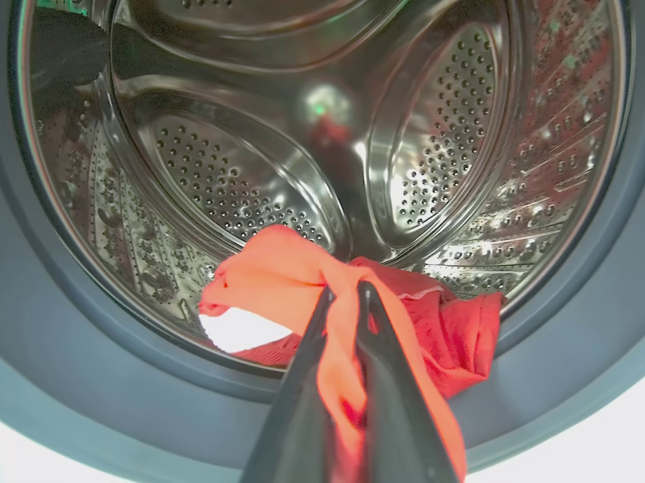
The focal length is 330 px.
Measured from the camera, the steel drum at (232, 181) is 0.440 m away.
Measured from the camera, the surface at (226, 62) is 0.367 m away.
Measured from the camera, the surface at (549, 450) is 0.183 m away.
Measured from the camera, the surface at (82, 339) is 0.163 m away.
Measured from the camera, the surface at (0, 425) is 0.136 m away.
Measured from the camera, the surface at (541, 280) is 0.203 m away.
